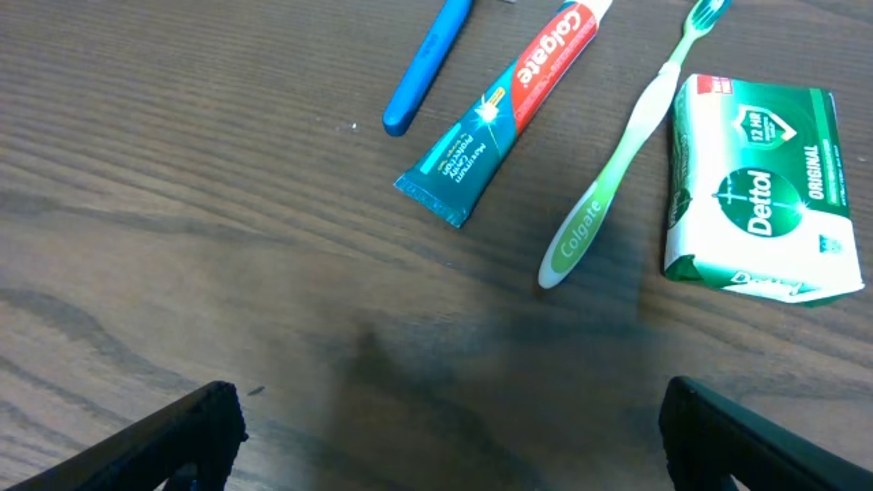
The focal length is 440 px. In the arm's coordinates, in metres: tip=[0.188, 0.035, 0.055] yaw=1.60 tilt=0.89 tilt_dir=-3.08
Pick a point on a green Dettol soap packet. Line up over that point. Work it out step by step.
Green Dettol soap packet: pixel (759, 233)
Where the gripper would land: (442, 421)
Offset right in the picture ~ 0.108 m
Offset up in the picture ~ 0.058 m
Picture right, in the arm's axes = (cos(yaw), sin(yaw)) = (cos(1.60), sin(1.60)) = (-0.029, 1.000)
Picture up, in the arm's axes = (-sin(yaw), cos(yaw)) = (-1.000, -0.029)
Move = offset right * picture right + offset up * picture up = 0.108 * (-0.029, 1.000) + 0.058 * (-1.000, -0.029) = (-0.061, 0.106) m
New position = tip + move = (0.188, 0.035) + (-0.061, 0.106) = (0.127, 0.141) m
Length of the move = sqrt((-0.061)**2 + 0.106**2) = 0.122 m
Lined up before moving (within 0.02 m)? 0.122 >= 0.02, so no
